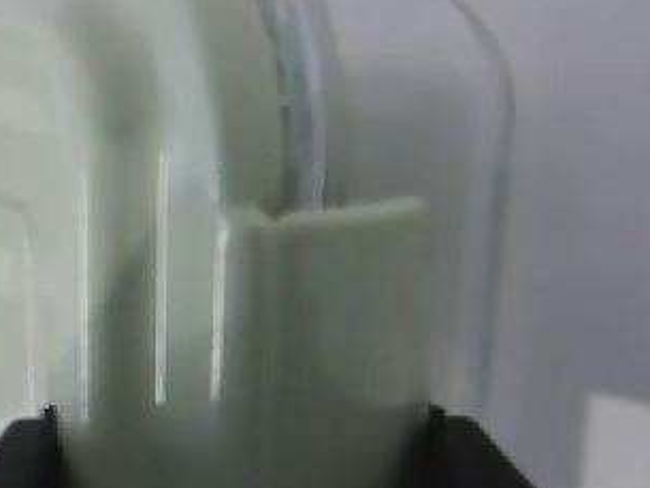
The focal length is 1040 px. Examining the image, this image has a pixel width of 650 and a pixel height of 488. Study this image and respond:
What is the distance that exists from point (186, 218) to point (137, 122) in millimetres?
11

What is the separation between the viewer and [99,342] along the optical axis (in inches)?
3.95

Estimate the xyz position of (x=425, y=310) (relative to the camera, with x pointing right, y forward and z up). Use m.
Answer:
(0.010, 0.106, -0.007)

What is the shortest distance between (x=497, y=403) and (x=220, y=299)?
7.2cm

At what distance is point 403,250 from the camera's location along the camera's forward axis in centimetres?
10.2

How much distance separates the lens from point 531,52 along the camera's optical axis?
0.465 ft

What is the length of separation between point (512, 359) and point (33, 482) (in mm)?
78

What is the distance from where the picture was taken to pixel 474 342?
153 mm

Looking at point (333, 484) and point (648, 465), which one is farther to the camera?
point (648, 465)

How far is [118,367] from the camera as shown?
100 mm

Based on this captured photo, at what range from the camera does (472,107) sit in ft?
0.469

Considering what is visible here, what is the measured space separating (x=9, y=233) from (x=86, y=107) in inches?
1.10

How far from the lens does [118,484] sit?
10.2 centimetres

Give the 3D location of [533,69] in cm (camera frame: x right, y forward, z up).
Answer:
(2.8, 14.2, 2.3)

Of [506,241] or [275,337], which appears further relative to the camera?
[506,241]

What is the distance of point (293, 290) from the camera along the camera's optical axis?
0.310 ft

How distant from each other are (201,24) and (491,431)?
85 millimetres

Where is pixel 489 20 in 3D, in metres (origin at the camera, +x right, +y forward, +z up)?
(0.022, 0.146, 0.031)

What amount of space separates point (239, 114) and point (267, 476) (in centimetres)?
3.4

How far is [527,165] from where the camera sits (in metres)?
0.144

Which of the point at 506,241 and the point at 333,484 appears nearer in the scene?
the point at 333,484
